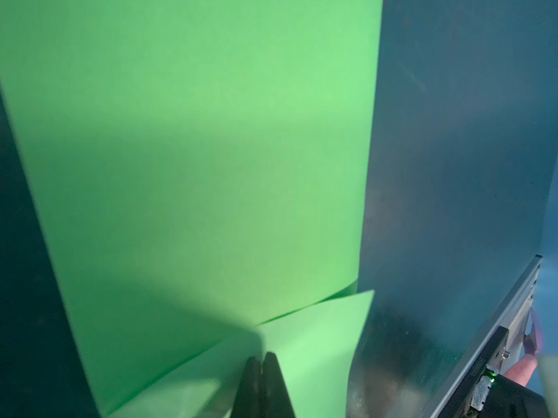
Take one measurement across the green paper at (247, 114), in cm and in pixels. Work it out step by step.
True size ~ 10.6 cm
Edges: (27, 179), (375, 77)
Size in the image = sqrt((375 - 27)**2 + (179 - 77)**2) = 363 px
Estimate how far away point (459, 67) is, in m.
0.144
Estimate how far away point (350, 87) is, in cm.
9.5
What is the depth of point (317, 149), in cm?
9.1
